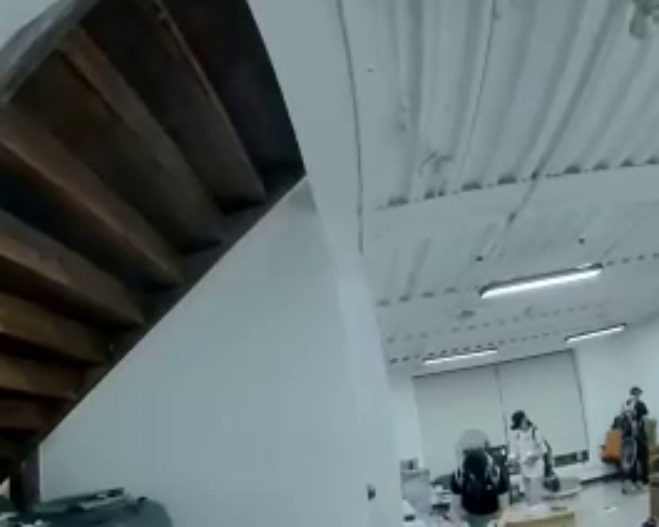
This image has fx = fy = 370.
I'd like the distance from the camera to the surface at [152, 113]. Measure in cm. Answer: 119 cm
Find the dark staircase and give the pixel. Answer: [68, 249]
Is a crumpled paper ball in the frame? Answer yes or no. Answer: no
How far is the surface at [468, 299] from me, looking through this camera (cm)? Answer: 417 cm
